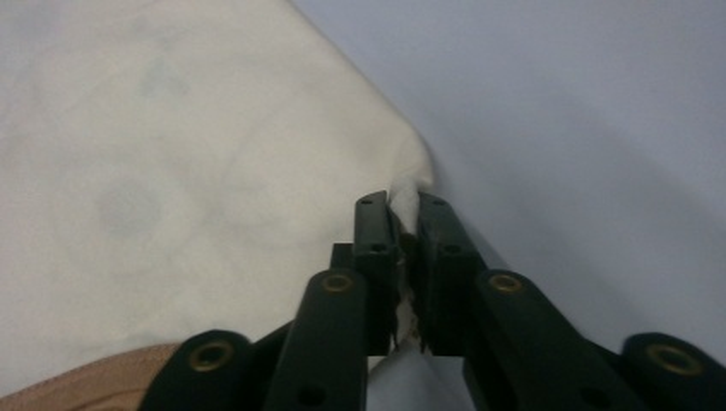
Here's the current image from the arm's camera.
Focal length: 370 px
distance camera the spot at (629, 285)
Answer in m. 0.099 meters
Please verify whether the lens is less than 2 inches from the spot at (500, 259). nope
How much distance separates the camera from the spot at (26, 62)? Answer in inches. 6.1 inches
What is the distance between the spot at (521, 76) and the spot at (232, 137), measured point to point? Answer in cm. 10.1 centimeters
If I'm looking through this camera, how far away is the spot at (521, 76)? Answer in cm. 12.6 centimeters
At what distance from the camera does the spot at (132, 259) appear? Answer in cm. 11.7 centimeters
